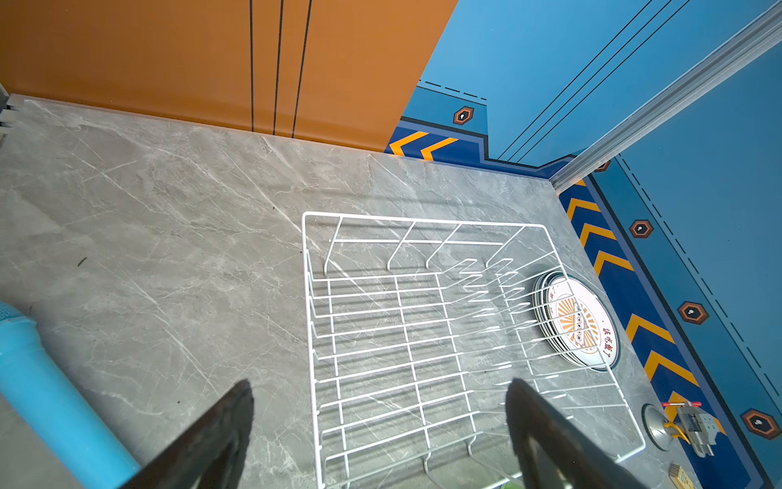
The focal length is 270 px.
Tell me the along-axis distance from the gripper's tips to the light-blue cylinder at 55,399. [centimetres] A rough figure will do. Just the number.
11
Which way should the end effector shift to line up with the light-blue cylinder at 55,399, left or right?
left
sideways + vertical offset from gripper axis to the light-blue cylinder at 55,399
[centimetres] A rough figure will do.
left by 30 and down by 15
